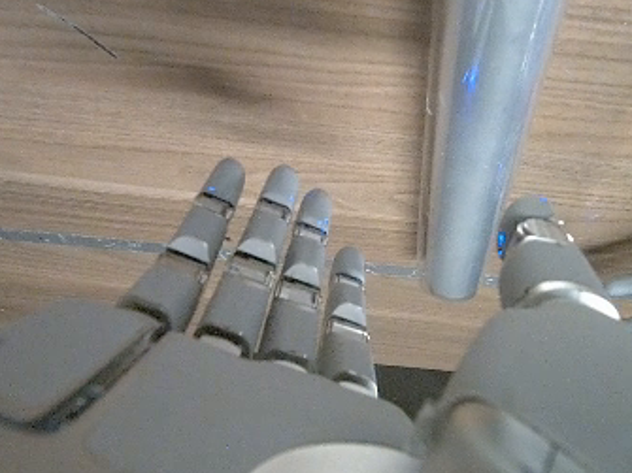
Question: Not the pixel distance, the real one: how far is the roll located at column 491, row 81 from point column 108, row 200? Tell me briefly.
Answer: Just about 28.6 centimeters.

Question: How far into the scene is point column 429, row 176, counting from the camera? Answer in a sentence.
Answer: It's 27.8 centimeters away.

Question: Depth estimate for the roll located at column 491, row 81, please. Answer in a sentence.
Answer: That's 18.6 centimeters.

